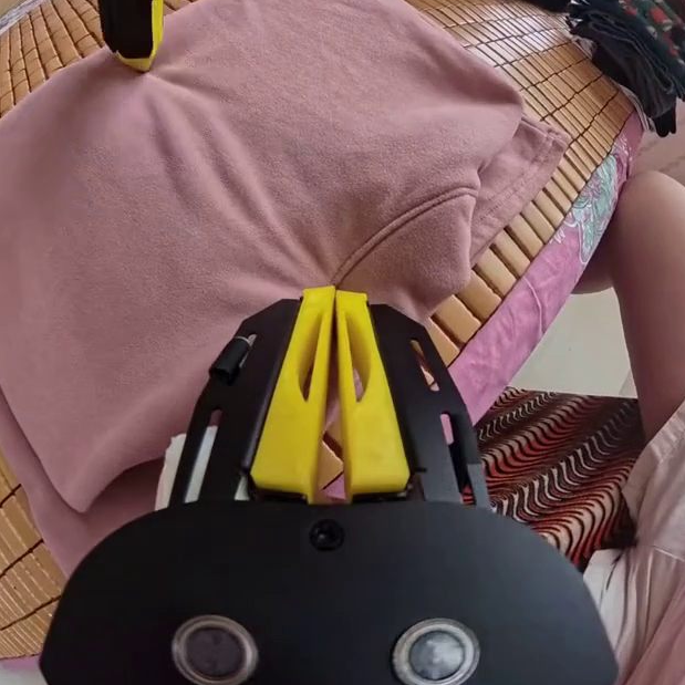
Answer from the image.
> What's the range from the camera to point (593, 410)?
Estimated at 0.400 m.
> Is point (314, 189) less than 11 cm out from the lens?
no
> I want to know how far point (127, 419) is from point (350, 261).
My estimate is 0.168 m.
